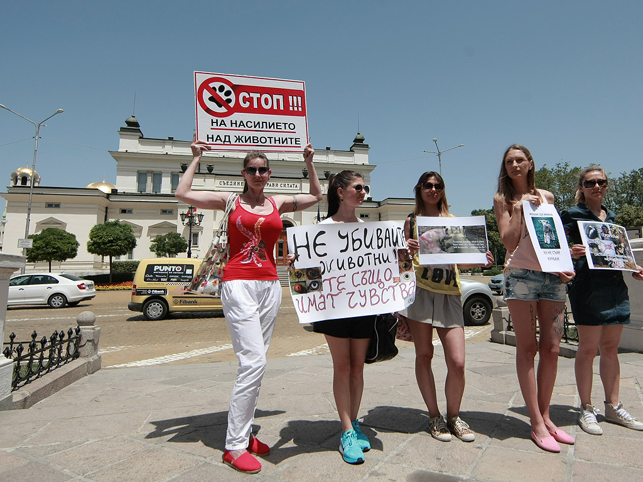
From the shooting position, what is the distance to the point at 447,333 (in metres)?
2.97

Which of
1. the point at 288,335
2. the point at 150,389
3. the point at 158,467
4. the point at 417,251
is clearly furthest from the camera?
the point at 288,335

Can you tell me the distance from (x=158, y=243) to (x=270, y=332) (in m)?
34.2

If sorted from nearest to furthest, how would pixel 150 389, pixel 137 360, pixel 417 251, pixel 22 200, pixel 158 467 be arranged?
pixel 158 467, pixel 417 251, pixel 150 389, pixel 137 360, pixel 22 200

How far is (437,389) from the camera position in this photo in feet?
14.2

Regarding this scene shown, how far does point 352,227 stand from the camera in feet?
9.90

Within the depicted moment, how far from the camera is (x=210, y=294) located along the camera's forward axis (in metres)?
2.98

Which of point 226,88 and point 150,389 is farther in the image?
point 150,389

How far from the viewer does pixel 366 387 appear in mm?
4441

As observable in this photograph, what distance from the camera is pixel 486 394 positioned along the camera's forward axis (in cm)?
411

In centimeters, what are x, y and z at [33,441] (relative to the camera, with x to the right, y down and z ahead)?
(-215, 150, 300)

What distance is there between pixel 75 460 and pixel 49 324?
1191 centimetres

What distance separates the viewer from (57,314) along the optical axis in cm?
1523

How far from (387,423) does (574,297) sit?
1857 millimetres

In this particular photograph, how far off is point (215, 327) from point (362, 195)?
10320mm

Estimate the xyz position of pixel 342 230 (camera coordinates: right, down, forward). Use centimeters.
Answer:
(16, -8, 299)

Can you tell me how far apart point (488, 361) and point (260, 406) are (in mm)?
3653

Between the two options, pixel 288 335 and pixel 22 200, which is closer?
pixel 288 335

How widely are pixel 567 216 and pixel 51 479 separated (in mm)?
4135

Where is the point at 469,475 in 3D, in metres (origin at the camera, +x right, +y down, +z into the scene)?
(0.88, 1.39, 2.38)

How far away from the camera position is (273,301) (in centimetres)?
292

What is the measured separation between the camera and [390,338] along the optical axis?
2893 mm
